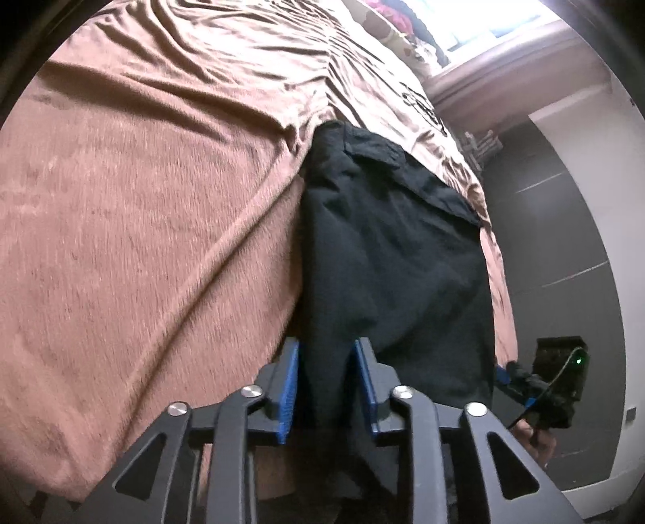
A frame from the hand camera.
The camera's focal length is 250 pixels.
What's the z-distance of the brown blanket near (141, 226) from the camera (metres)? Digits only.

0.090

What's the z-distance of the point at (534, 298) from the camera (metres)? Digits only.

1.114

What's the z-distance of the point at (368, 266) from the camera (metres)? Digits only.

0.147

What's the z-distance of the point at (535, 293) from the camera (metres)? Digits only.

1.114

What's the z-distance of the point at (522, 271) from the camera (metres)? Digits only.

1.207

